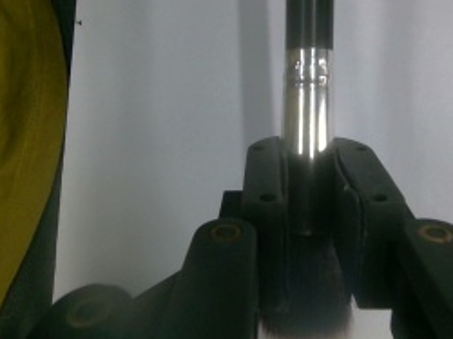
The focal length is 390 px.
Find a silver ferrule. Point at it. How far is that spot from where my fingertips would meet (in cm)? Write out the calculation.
Where the fingertips would meet: at (302, 175), depth ≈ 11.2 cm
Silver ferrule: at (307, 131), depth ≈ 8.7 cm
Ahead = object depth − fingertip depth = 8.7 − 11.2 = -2.5 cm
Right of the fingertips ≈ -0.1 cm
Down from the fingertips ≈ -1.2 cm
Distance = √(ahead² + right² + down²) = √((-2.5)² + (-0.1)² + (-1.2)²) = 2.8 cm
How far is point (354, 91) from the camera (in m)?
0.16
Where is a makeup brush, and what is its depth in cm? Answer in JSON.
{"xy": [327, 310], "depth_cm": 8.9}
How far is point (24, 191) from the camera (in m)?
0.23
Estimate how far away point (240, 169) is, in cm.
16.0
